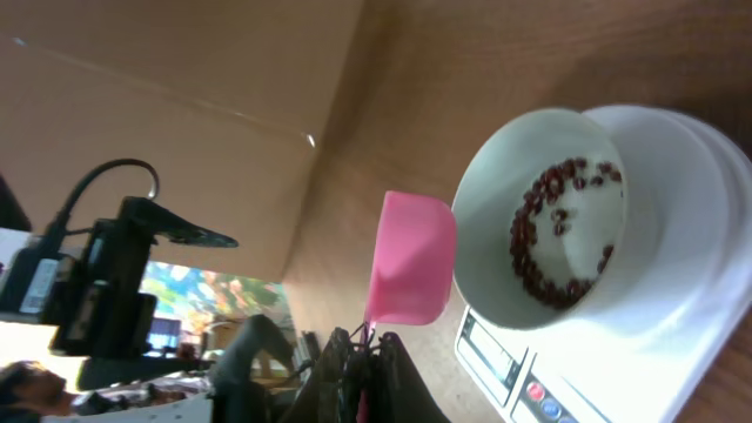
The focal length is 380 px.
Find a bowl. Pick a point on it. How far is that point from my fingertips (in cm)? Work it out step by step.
Where the fingertips would meet: at (371, 351), depth ≈ 9.5 cm
Bowl: at (552, 135), depth ≈ 22.0 cm
Forward = object depth - fingertip depth = 22.0 - 9.5 = 12.5 cm
Right of the fingertips ≈ 10.5 cm
Down from the fingertips ≈ -7.9 cm
Distance = √(forward² + right² + down²) = √(12.5² + 10.5² + (-7.9)²) = 18.1 cm
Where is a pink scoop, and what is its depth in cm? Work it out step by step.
Location: (416, 236)
Edges: (404, 323), (423, 197)
Span in pixels = √((423 - 404)² + (323 - 197)²) = 127 px
Actual span ≈ 3.6 cm
Depth = focal length · actual span / span in pixels = 380 · 3.6 / 127 = 10.8 cm
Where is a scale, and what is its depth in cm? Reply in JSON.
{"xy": [552, 376], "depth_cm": 23.7}
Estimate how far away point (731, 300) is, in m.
0.17
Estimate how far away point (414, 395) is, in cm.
6.3
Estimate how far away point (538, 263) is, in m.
0.24
